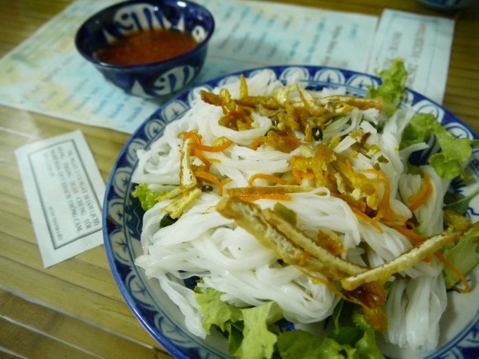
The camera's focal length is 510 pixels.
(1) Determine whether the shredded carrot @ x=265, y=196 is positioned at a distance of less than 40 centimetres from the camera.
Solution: yes
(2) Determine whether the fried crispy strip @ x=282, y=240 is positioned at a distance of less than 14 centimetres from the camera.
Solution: no
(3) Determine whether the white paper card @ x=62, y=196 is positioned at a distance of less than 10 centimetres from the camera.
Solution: no
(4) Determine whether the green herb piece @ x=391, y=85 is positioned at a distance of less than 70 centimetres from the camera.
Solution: yes
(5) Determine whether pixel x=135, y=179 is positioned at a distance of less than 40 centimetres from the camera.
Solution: yes
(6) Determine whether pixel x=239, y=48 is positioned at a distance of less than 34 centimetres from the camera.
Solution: no
